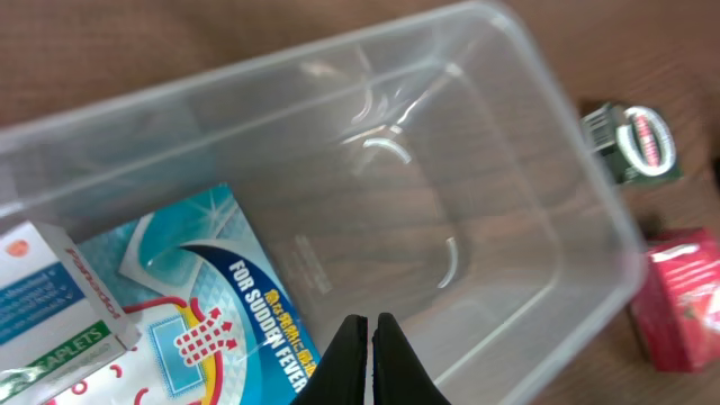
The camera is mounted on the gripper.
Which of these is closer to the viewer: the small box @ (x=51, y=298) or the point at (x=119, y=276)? small box @ (x=51, y=298)
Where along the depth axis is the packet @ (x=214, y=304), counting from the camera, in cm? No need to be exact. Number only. 15
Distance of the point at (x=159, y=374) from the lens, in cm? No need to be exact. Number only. 14
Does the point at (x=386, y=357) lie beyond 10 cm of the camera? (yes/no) no
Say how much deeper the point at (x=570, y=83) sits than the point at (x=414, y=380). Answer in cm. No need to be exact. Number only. 24
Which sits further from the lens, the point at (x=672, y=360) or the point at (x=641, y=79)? point at (x=641, y=79)
